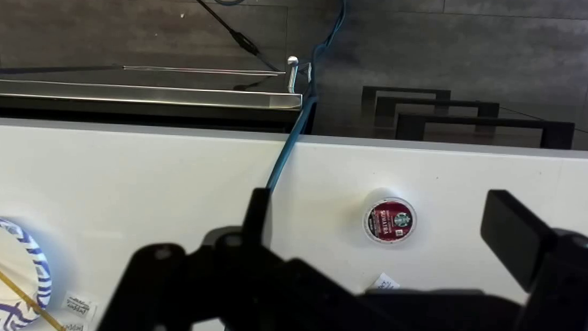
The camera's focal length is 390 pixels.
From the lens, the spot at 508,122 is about 51cm away.
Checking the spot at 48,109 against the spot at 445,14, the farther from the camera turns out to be the spot at 445,14.
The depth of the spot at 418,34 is 125cm.
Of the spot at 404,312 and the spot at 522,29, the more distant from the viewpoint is the spot at 522,29.
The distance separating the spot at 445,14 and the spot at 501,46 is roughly 21cm.
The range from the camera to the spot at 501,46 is 124cm.
